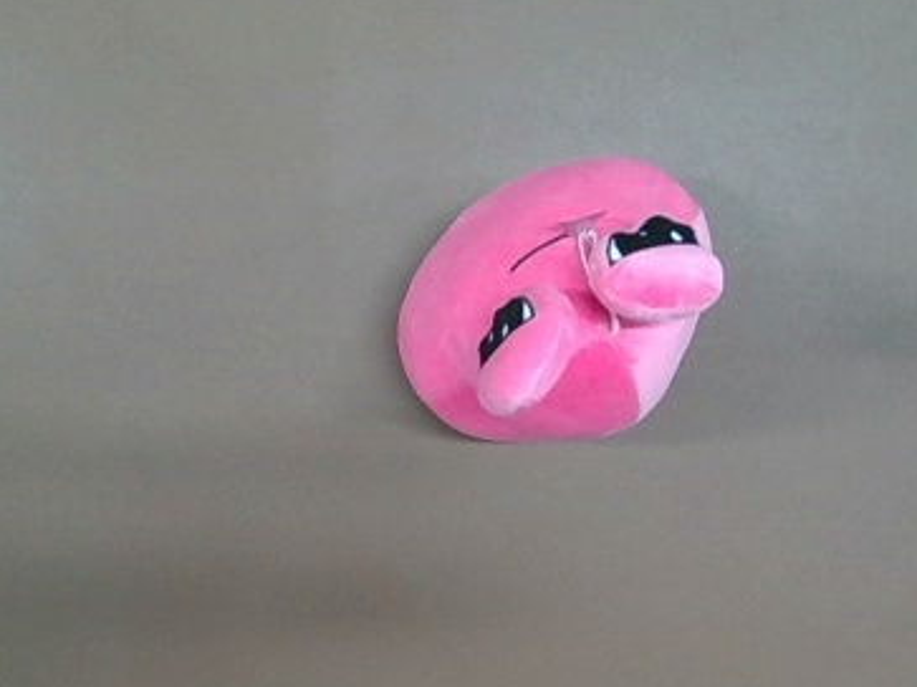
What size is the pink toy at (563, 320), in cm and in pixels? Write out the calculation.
True size ≈ 14.5 cm
Opposite edges: (517, 179), (602, 435)
Size in the image = √((602 - 517)² + (435 - 179)²) = 270 px
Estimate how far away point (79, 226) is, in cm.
62.3
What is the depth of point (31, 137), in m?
0.612
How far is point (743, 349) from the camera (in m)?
0.630
